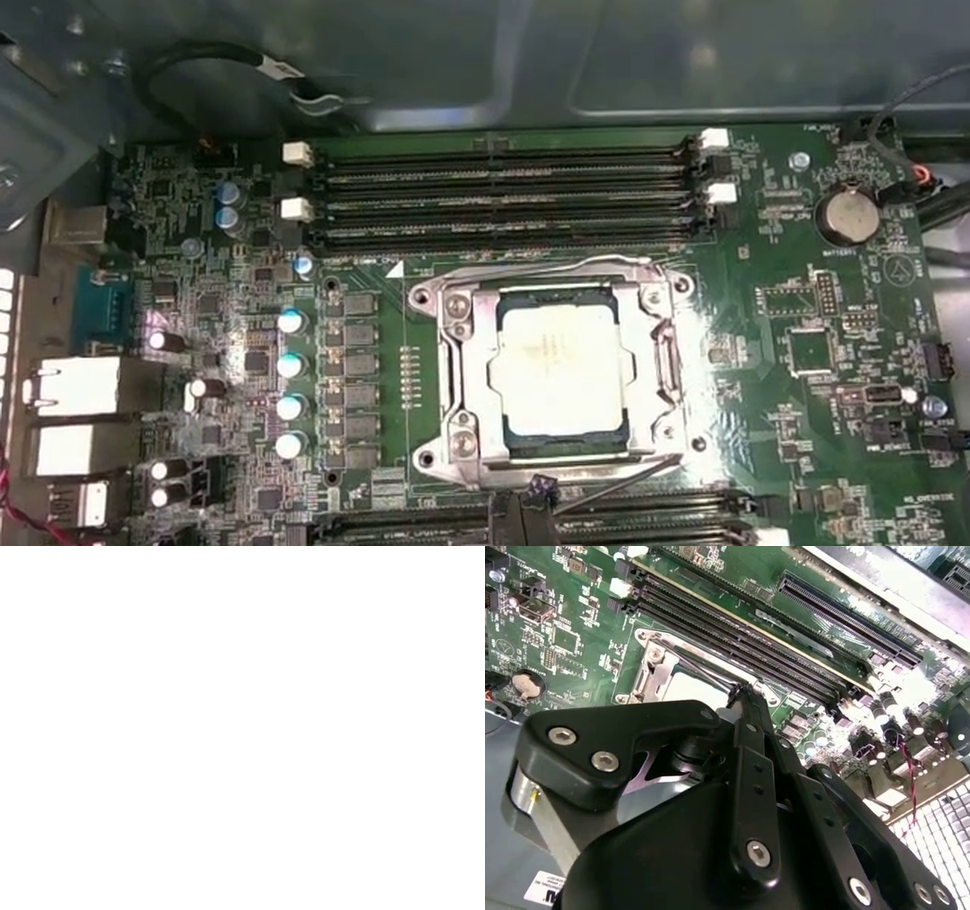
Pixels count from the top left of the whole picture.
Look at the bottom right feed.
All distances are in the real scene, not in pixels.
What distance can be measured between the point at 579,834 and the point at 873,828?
87mm

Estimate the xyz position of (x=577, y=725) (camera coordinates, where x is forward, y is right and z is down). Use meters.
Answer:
(0.078, -0.039, 0.000)

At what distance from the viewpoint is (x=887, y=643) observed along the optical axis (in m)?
0.160

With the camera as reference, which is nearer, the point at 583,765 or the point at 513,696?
the point at 583,765

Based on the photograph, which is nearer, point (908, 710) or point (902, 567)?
point (902, 567)

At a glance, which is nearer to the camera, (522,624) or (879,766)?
(522,624)

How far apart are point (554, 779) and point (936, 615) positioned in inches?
4.63

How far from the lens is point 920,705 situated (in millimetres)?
192

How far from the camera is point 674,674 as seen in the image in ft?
0.632

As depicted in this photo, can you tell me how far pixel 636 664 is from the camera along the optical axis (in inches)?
7.89

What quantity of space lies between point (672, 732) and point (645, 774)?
1.7 centimetres

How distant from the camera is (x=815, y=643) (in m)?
0.161

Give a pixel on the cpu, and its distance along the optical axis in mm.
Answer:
(693, 690), 198 mm

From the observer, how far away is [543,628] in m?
0.192

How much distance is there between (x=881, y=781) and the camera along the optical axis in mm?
215

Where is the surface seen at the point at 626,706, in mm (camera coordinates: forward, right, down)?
(95, -32, -6)

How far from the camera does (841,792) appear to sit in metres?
0.112

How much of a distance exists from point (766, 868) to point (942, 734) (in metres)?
0.186
